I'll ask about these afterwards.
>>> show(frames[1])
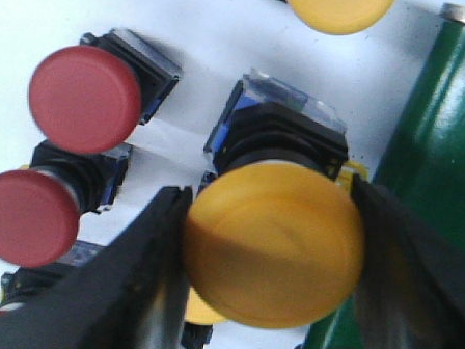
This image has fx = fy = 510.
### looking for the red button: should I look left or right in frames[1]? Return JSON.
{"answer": "left"}

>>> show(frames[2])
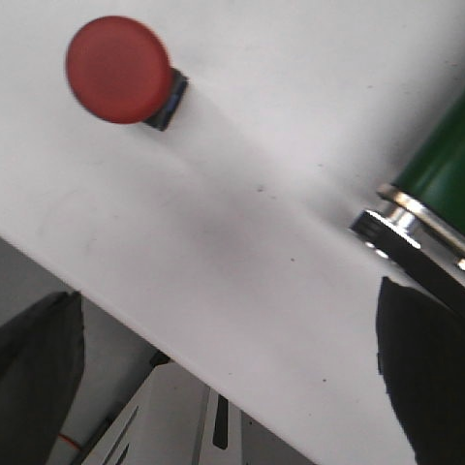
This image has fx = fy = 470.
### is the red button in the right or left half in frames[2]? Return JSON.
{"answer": "left"}

